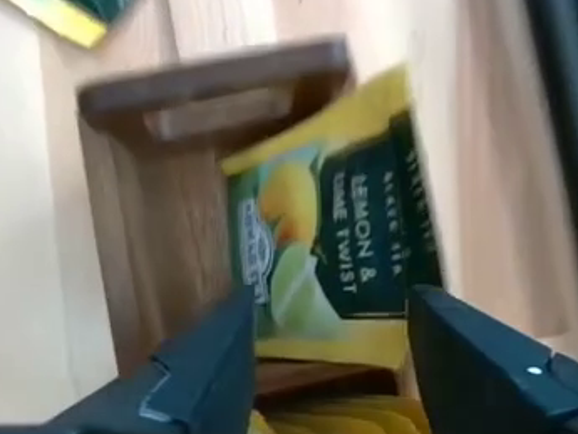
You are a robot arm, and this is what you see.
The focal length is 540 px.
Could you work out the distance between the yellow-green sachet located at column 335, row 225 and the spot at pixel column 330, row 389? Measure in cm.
4.3 centimeters

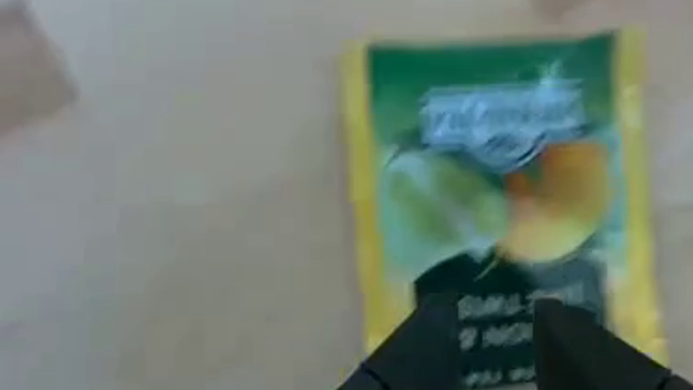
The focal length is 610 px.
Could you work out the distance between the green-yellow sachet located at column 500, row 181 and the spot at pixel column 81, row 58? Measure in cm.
9.3 centimeters

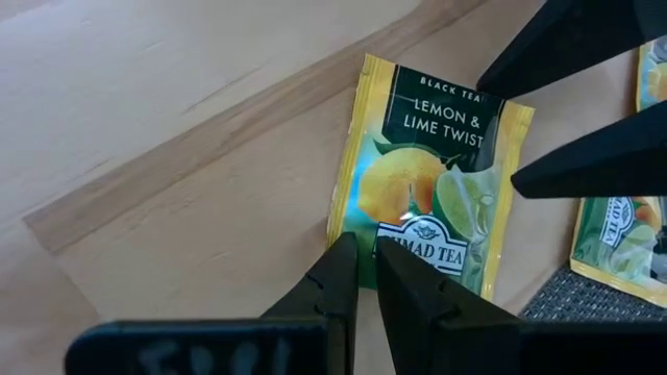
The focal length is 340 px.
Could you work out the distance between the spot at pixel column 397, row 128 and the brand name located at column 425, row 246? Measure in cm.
3.9 centimeters

